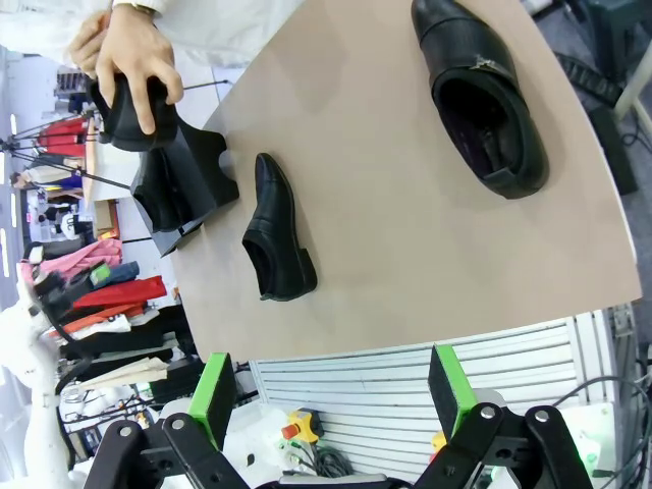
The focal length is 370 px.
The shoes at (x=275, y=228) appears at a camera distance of 61 centimetres.
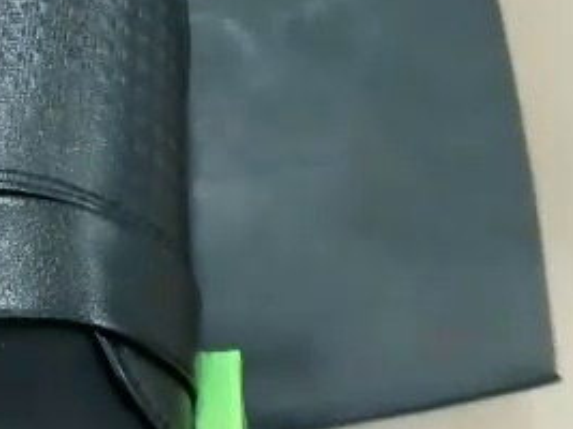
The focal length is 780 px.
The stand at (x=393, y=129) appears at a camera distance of 32 centimetres.
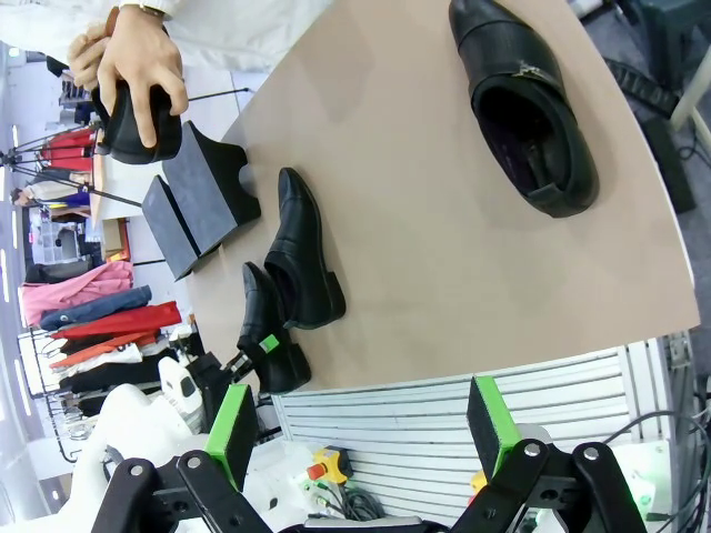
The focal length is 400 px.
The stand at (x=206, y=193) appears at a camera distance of 78 centimetres.
